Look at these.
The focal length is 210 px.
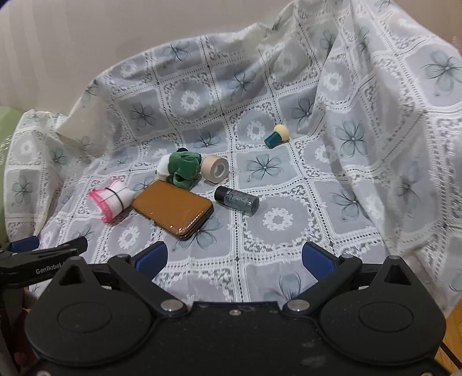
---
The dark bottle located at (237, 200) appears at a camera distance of 32 centimeters.
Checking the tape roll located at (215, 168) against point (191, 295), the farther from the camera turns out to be the tape roll located at (215, 168).
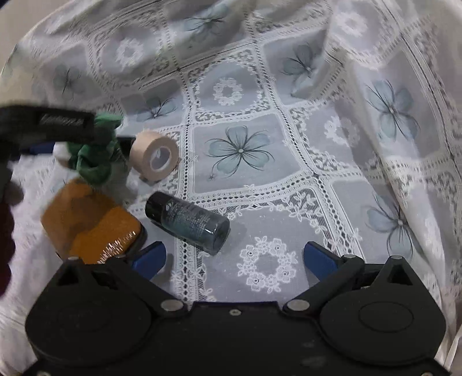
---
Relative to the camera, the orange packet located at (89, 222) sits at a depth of 16 centimeters.
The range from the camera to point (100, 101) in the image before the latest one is 42 centimeters.
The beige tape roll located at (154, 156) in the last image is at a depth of 20 centimeters.
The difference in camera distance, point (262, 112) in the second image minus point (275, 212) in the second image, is 10 centimeters.
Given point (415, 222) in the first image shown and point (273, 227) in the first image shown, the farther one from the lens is point (273, 227) in the first image shown.
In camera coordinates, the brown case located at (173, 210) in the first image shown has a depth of 33 centimeters.
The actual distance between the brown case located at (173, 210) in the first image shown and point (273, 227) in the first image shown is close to 16 centimeters.
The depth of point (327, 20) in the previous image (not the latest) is 33 centimeters.
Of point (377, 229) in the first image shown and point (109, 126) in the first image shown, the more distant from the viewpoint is point (109, 126) in the first image shown.
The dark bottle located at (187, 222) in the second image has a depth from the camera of 15 centimeters.
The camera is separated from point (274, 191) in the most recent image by 19 centimeters.
